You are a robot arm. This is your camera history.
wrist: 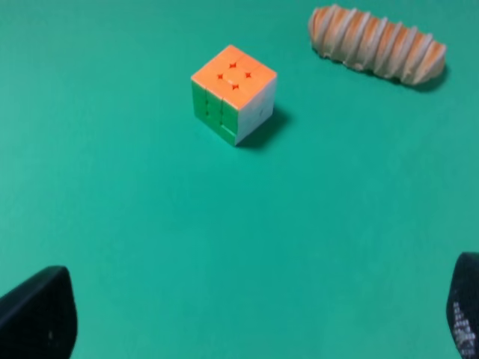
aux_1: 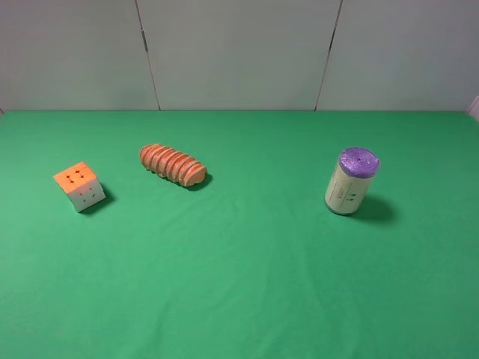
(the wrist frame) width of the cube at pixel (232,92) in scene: 80 mm
